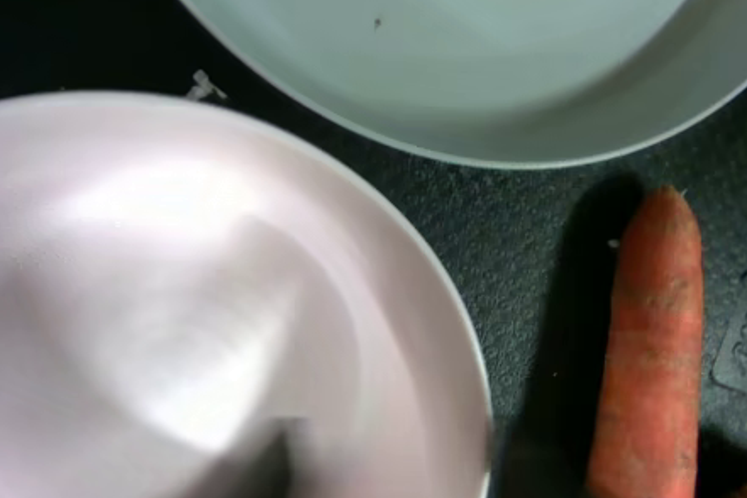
The orange carrot at x=642, y=466: left or right of the hand?
Answer:
right
Distance of the white plate at x=149, y=283 from the gripper fingertips (millimetres)?
Answer:
62
how far do I still have to push forward to be even with the orange carrot at x=642, y=466
Answer in millimetres.
Answer:
28
